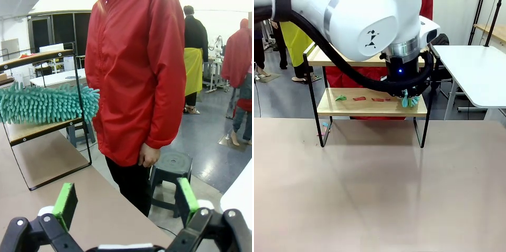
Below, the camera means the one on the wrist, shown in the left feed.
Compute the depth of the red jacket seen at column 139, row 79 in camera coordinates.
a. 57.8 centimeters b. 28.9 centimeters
a
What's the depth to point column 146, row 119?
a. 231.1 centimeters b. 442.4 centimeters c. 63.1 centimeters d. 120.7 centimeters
c
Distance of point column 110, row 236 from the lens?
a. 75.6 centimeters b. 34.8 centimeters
b
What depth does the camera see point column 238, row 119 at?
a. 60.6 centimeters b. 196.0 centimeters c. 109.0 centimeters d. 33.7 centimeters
b
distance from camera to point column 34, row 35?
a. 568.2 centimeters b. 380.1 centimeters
a
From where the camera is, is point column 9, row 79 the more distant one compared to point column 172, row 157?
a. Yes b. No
a
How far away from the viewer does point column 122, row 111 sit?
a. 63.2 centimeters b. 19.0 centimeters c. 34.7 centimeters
a
